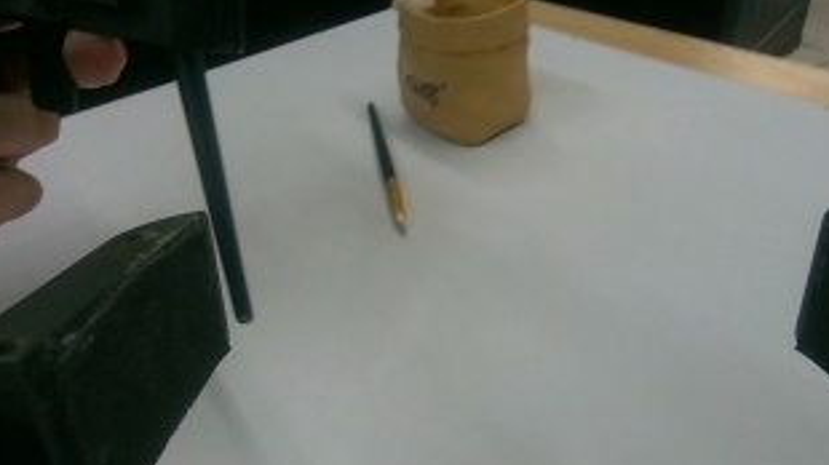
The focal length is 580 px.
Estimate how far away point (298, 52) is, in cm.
50.5
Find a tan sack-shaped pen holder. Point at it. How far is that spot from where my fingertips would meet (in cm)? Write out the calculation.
Where the fingertips would meet: pixel (515, 279), depth ≈ 11.2 cm
Tan sack-shaped pen holder: pixel (463, 38), depth ≈ 30.9 cm
Ahead = object depth − fingertip depth = 30.9 − 11.2 = 19.7 cm
Right of the fingertips ≈ -1.2 cm
Down from the fingertips ≈ -11.6 cm
Straight-line distance = √(ahead² + right² + down²) = √(19.7² + (-1.2)² + (-11.6)²) = 22.9 cm
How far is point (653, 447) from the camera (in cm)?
19.0
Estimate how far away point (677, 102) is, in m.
0.373
